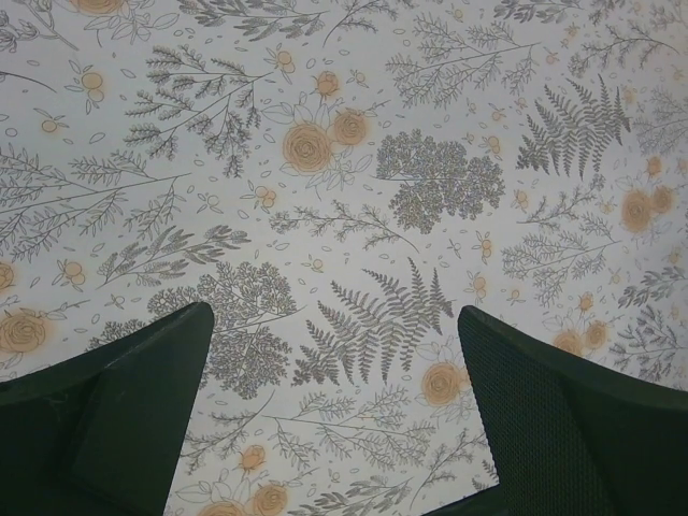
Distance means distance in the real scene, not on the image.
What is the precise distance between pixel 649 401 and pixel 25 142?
34.8 centimetres

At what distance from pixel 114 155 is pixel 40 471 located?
0.902ft

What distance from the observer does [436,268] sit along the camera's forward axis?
376 mm

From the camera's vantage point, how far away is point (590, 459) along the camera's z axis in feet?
0.23

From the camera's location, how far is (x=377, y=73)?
35.3cm

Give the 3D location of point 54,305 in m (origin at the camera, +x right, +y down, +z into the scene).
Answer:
(-0.192, 0.030, 0.285)

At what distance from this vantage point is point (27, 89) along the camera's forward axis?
277 mm

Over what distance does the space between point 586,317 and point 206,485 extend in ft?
1.28

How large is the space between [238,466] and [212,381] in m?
0.07

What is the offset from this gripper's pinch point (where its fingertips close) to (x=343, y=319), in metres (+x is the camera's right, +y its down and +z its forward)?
(0.008, 0.030, 0.201)

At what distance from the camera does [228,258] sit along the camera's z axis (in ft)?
1.05

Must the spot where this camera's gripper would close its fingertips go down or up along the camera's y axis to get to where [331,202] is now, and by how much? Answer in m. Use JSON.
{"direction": "up", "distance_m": 0.066}

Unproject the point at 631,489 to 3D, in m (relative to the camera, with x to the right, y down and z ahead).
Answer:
(0.045, 0.035, 0.064)

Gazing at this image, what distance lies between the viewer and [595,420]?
0.07m

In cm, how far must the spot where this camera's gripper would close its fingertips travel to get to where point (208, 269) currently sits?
19.1

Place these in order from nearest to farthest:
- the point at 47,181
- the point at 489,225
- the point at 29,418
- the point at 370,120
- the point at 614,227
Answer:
1. the point at 29,418
2. the point at 47,181
3. the point at 370,120
4. the point at 489,225
5. the point at 614,227

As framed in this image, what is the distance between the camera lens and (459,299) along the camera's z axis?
384mm

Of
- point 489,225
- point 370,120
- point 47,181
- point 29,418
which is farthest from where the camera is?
point 489,225

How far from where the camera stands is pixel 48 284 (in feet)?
0.93

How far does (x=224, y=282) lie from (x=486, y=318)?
0.23m

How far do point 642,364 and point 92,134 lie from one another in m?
0.57

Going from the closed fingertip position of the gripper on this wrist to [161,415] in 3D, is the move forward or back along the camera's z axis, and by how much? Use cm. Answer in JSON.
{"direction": "back", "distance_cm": 3.9}

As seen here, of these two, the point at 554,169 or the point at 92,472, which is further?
the point at 554,169

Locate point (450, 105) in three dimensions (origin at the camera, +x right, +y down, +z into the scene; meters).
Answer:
(0.103, -0.140, 0.376)

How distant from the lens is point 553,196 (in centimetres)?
41.4

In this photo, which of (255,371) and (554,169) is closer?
(255,371)
